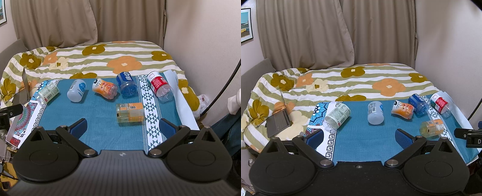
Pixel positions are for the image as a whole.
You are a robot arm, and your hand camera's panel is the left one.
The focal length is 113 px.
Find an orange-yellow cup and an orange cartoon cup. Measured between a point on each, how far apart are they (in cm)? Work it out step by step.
Orange-yellow cup: pixel (130, 112), depth: about 32.0 cm
Orange cartoon cup: pixel (105, 88), depth: about 39.5 cm
Gap across the image: about 10.9 cm
Depth gap = 39.5 - 32.0 = 7.5 cm
Distance = sqrt(gap across the image^2 + depth gap^2) = sqrt(10.9^2 + 7.5^2) = 13.2 cm
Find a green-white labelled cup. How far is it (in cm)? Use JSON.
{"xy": [47, 92], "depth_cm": 39.6}
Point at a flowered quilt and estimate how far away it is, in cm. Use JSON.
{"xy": [105, 57], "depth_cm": 103.4}
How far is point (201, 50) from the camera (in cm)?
71.0
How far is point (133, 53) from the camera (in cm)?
108.1
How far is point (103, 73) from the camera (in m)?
0.867
